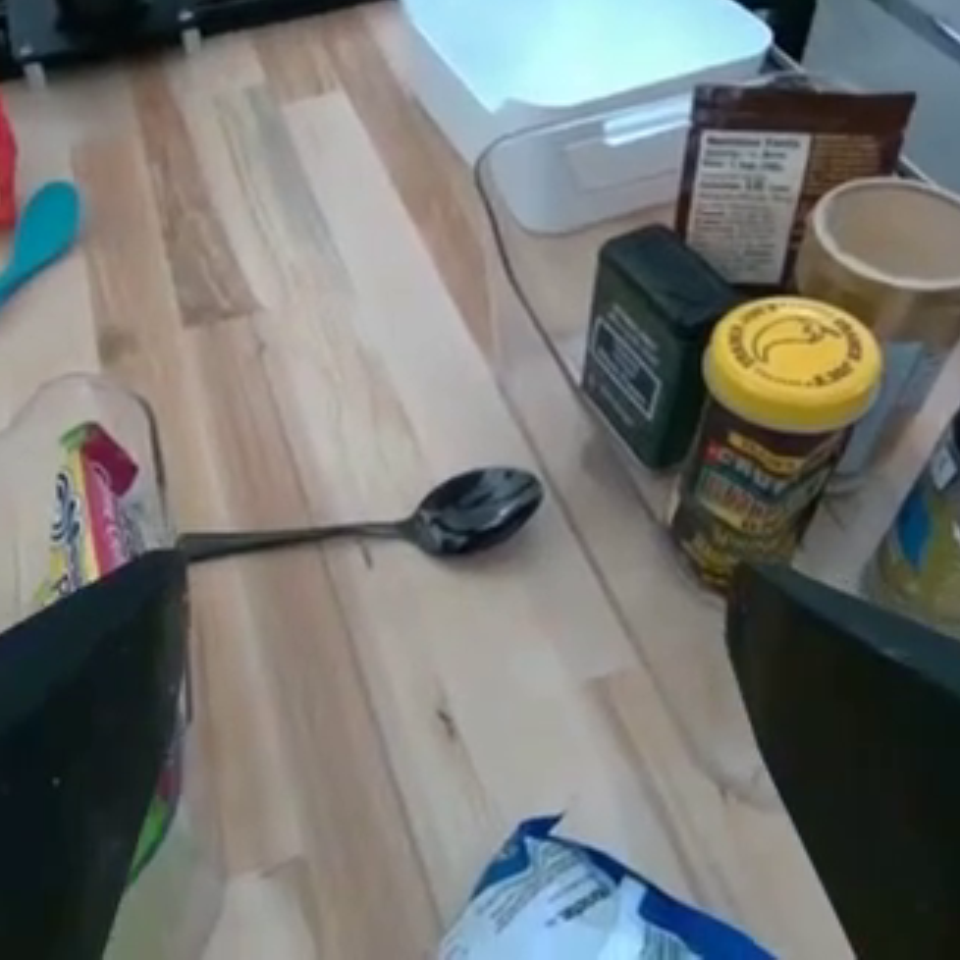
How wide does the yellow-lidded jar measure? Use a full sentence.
For the yellow-lidded jar, the width is 4.3 centimetres.
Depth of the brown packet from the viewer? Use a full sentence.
The brown packet has a depth from the camera of 36.3 centimetres.
